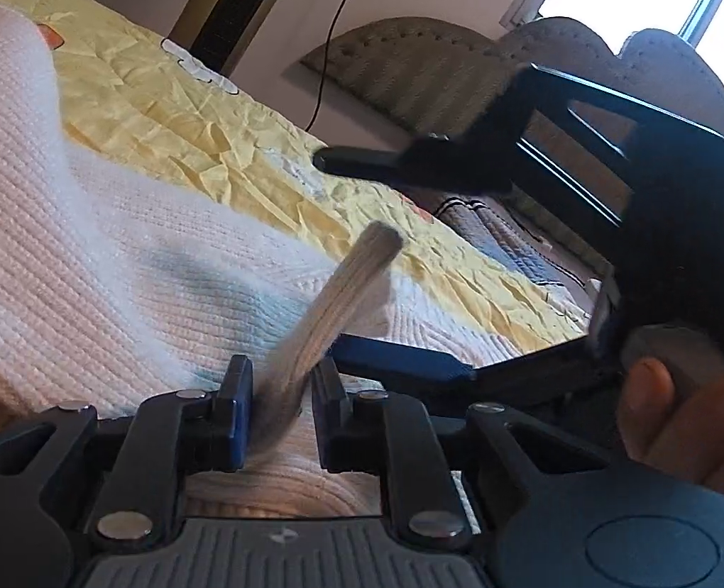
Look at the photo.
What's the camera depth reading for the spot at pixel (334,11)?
around 45.4 inches

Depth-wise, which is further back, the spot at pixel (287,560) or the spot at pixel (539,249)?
the spot at pixel (539,249)

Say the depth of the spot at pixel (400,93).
around 49.6 inches

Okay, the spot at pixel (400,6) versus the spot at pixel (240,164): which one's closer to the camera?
the spot at pixel (240,164)

